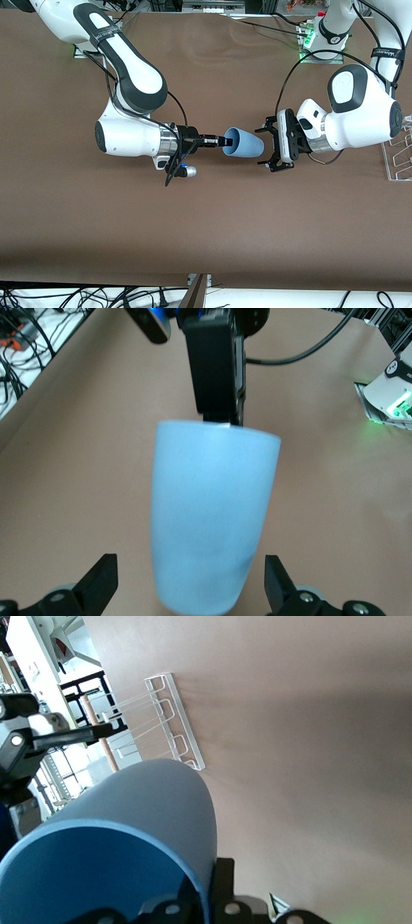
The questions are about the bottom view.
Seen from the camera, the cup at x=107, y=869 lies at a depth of 193 mm.
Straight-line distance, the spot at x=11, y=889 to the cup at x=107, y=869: 53 mm.
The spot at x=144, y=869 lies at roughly 202 mm from the camera.
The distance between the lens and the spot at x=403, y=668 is 345 mm.
